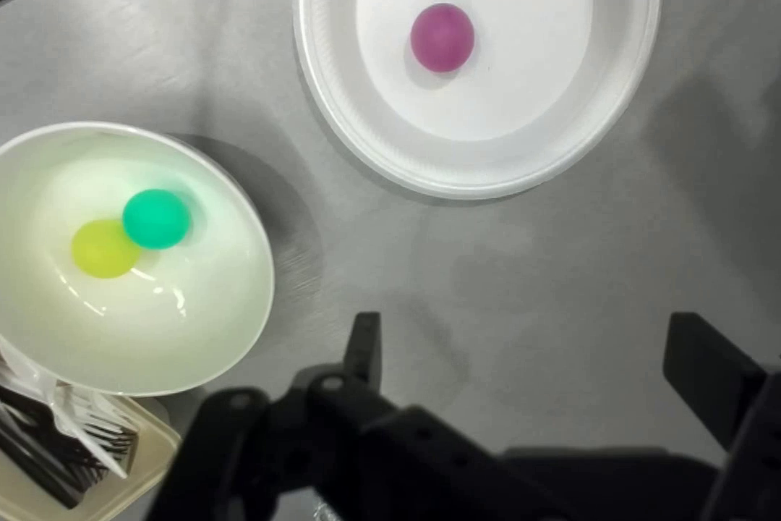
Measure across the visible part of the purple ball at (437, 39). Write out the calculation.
True size ≈ 3.8 cm
Edge pixels: (410, 39), (474, 39)
Size in the image = 474 − 410 = 64 px
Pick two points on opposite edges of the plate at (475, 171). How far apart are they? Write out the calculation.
True size ≈ 20.2 cm
Edge pixels: (314, 100), (630, 100)
Size in the image = 630 − 314 = 316 px
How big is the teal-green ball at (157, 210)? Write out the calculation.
True size ≈ 3.8 cm
Edge pixels: (157, 189), (157, 249)
Size in the image = 249 − 189 = 60 px
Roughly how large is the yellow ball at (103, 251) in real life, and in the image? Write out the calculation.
True size ≈ 3.8 cm
Edge pixels: (83, 226), (122, 274)
Size in the image = √((122 − 83)² + (274 − 226)²) = 62 px
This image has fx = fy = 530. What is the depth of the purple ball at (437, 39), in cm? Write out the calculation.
Distance = focal length × true size / size in the image = 530 × 3.8 / 64 = 31.5 cm
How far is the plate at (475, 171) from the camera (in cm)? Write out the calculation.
Distance = focal length × true size / size in the image = 530 × 20.2 / 316 = 33.9 cm
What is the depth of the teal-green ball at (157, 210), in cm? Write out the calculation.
Distance = focal length × true size / size in the image = 530 × 3.8 / 60 = 33.6 cm
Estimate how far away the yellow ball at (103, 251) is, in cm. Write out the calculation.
Distance = focal length × true size / size in the image = 530 × 3.8 / 62 = 32.5 cm
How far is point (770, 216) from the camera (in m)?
0.42
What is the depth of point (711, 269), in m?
0.44
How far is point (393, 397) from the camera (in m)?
0.46
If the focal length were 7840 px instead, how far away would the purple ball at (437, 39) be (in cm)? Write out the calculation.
Distance = focal length × true size / size in the image = 7840 × 3.8 / 64 = 465.5 cm
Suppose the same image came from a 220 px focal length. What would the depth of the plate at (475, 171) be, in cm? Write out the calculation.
Distance = focal length × true size / size in the image = 220 × 20.2 / 316 = 14.1 cm
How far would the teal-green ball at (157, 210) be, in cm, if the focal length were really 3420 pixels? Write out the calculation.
Distance = focal length × true size / size in the image = 3420 × 3.8 / 60 = 216.6 cm
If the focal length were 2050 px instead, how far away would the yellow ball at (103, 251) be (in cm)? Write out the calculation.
Distance = focal length × true size / size in the image = 2050 × 3.8 / 62 = 125.6 cm
